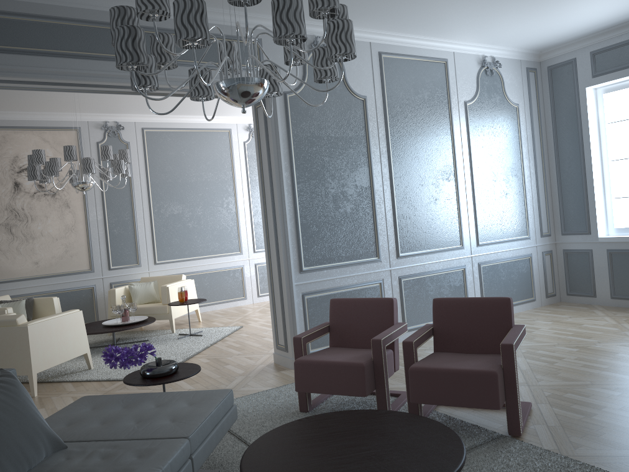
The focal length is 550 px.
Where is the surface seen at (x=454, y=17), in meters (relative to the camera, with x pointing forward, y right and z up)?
(4.61, 1.18, 1.84)

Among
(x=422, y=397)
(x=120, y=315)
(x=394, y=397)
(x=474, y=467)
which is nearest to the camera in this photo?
(x=474, y=467)

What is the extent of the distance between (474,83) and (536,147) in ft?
3.59

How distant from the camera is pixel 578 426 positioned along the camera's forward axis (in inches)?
110

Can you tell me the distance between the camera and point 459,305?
3.19m

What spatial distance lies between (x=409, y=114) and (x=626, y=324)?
264 centimetres

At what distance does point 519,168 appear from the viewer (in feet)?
19.1

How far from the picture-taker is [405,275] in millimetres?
4952

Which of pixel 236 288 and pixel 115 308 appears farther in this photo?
pixel 236 288

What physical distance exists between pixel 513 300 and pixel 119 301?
4.45m

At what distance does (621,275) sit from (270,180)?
371 centimetres

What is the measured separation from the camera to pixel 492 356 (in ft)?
9.69

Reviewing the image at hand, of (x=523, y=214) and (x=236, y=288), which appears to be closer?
(x=523, y=214)

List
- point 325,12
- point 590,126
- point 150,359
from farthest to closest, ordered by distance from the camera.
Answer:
point 590,126
point 150,359
point 325,12

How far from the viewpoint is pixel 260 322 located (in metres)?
6.54

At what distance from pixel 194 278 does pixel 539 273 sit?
446 centimetres

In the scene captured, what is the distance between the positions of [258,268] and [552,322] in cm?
433

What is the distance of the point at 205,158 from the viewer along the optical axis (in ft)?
25.6

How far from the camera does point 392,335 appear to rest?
3.21 meters

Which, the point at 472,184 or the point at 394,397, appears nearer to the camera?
the point at 394,397

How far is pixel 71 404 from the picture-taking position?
270 centimetres

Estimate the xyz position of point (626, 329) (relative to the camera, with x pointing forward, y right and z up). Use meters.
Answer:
(4.62, 2.62, -0.79)

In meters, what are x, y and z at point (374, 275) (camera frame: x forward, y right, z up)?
(4.77, 0.52, -0.34)
